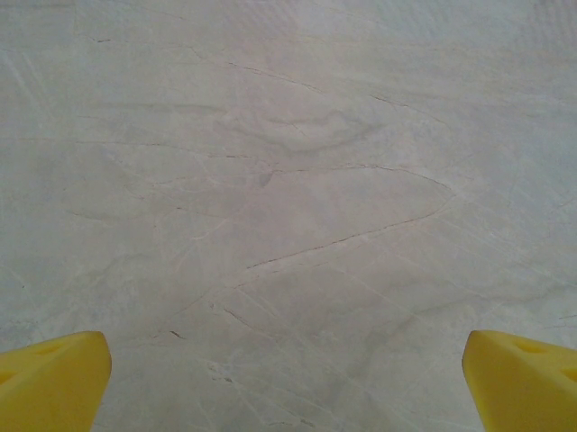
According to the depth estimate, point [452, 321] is 0.15 m from the camera.
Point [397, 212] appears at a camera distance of 0.18 m.
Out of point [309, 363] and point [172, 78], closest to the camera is point [309, 363].
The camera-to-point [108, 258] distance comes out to 0.16 m.
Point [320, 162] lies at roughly 0.20 m from the camera.
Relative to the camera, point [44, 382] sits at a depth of 0.07 m.
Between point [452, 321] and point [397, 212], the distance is 0.06 m.
